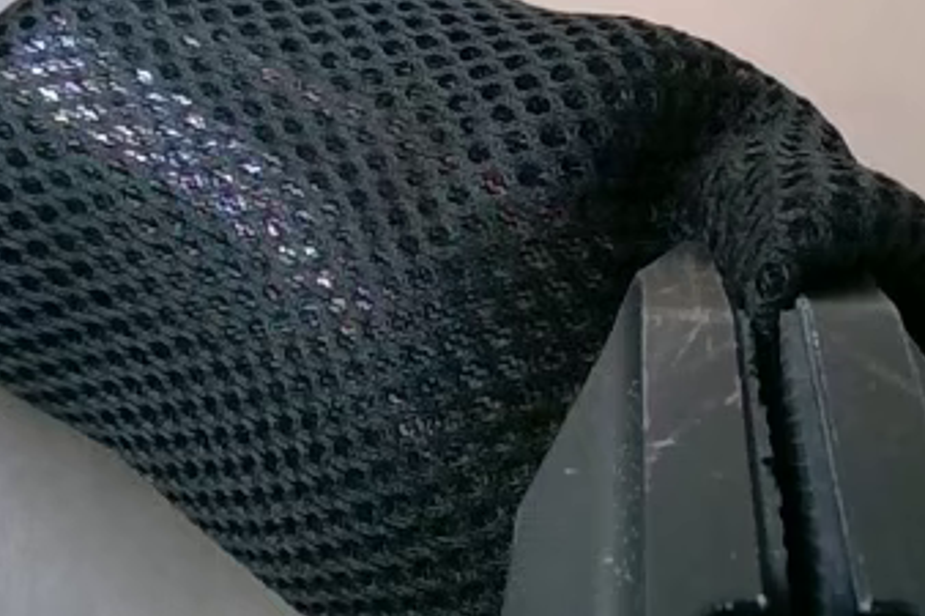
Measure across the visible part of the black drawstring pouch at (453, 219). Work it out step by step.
Physical span ≈ 8.0 cm
Edge pixels: (231, 555), (590, 14)
Span in pixels = sqrt((590 - 231)^2 + (555 - 14)^2) = 649 px
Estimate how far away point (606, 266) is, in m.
0.111
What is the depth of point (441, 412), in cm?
11.2
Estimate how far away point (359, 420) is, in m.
0.116
